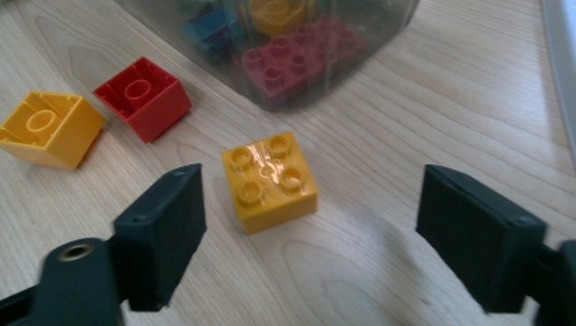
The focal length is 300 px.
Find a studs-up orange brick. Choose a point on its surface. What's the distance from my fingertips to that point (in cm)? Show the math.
Where the fingertips would meet: at (310, 180), depth ≈ 11.2 cm
Studs-up orange brick: at (271, 179), depth ≈ 11.6 cm
Forward = object depth - fingertip depth = 11.6 - 11.2 = 0.4 cm
Right of the fingertips ≈ -1.5 cm
Down from the fingertips ≈ 0.0 cm
Total distance = √(forward² + right² + down²) = √(0.4² + (-1.5)² + 0.0²) = 1.6 cm
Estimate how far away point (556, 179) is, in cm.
12.4
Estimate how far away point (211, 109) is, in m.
0.161
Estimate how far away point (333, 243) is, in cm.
11.8
